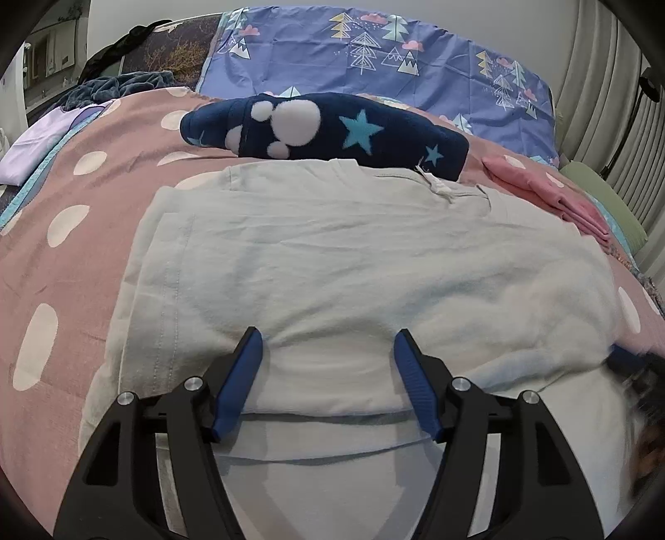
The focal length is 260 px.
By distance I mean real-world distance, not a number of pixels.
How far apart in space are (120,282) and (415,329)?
0.17 meters

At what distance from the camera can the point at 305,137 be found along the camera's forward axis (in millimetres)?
277

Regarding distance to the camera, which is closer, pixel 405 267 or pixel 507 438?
pixel 507 438

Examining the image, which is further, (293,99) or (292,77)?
(292,77)

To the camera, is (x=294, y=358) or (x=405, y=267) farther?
(x=405, y=267)

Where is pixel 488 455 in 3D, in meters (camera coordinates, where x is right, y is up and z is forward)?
(0.074, -0.086, 0.077)

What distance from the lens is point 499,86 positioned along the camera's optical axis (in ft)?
2.17

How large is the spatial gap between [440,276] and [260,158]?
262 millimetres

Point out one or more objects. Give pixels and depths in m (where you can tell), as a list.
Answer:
- blue tree-print pillow (374, 54): 0.637 m
- folded pink garment (553, 191)
- pale grey-white garment (333, 258): 0.142 m
- lilac cloth (38, 146)

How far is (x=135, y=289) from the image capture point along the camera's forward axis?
10.6 centimetres

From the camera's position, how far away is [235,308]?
0.11m

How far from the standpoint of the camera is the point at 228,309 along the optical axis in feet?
0.37

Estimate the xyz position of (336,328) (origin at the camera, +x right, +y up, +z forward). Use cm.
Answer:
(0.3, -2.7, 11.4)

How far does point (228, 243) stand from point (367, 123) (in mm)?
230

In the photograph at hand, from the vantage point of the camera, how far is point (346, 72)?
2.182 feet

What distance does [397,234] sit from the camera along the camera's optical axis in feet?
0.54

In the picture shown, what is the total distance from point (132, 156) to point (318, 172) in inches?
12.23

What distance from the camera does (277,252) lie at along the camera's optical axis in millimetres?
138
